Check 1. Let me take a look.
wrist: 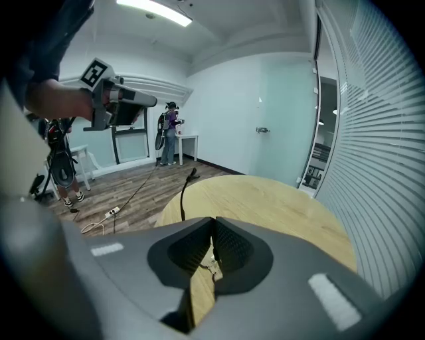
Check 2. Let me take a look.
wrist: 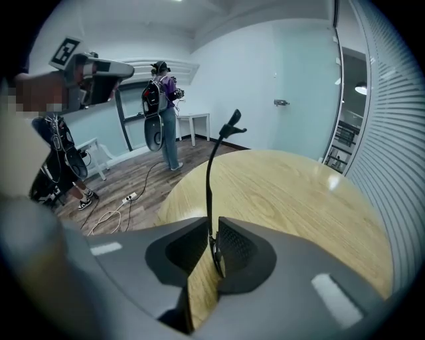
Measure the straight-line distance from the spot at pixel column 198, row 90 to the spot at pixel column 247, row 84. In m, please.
It comes to 1.41 m.
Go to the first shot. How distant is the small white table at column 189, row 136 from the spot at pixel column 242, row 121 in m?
They're about 1.28 m apart.
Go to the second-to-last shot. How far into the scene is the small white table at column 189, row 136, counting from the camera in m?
Close to 2.33 m.
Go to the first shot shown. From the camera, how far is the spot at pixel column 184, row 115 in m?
Somewhere near 2.70 m.
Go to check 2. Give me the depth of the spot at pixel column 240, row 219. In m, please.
Close to 0.16 m.
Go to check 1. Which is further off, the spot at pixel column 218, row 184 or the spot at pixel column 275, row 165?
The spot at pixel column 275, row 165 lies farther out.
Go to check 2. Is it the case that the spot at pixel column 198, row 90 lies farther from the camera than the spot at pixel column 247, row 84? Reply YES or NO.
YES.
